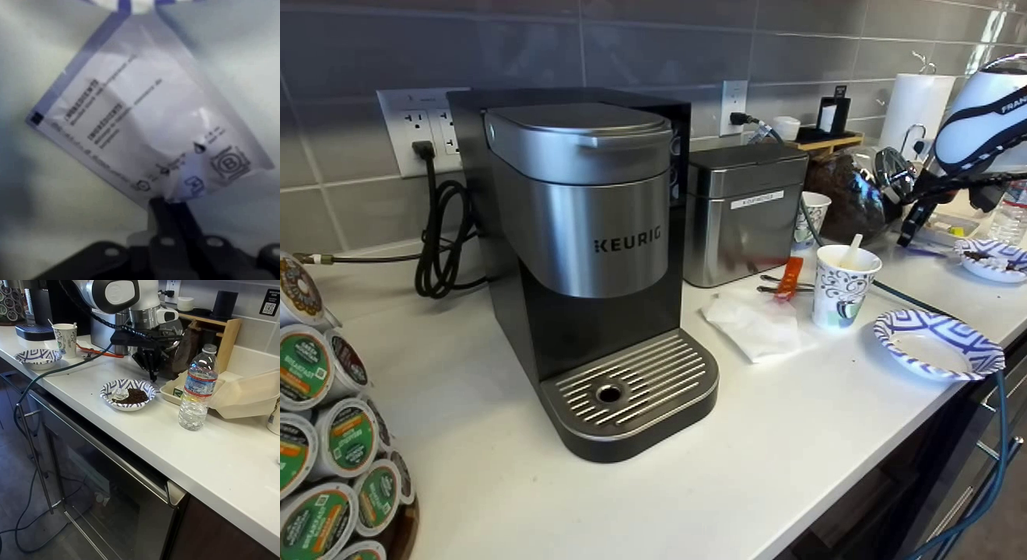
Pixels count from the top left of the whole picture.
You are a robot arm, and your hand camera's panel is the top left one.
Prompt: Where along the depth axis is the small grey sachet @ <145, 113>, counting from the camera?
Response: 14.8cm

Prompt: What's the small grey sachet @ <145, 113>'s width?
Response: 7.8cm

